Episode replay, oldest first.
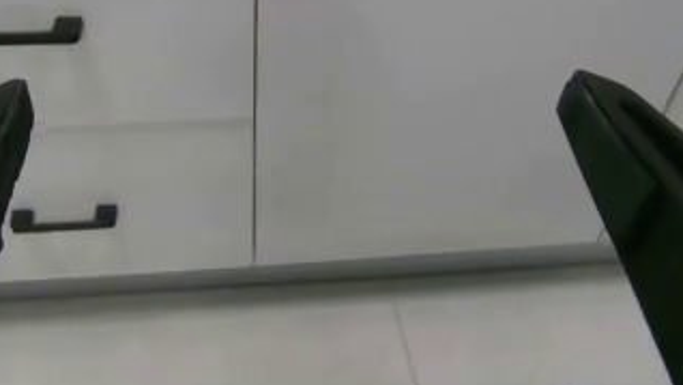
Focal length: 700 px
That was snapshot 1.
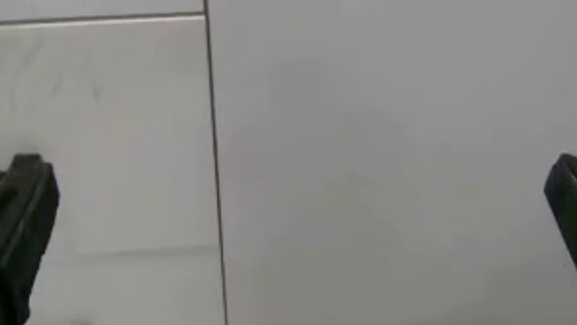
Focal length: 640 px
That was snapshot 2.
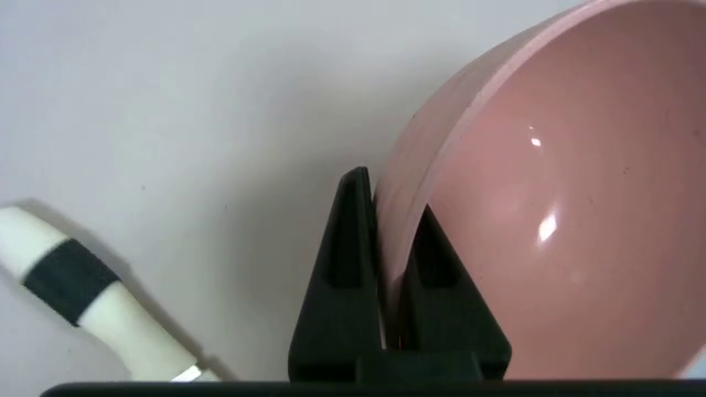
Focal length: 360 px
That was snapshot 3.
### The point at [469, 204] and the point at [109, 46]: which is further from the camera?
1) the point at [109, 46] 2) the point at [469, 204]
1

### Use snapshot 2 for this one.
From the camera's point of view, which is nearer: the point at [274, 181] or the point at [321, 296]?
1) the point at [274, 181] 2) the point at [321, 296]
1

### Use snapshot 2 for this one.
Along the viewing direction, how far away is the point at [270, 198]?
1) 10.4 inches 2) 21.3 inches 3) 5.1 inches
2

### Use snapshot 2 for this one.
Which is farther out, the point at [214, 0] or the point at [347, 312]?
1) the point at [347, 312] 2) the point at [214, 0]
1

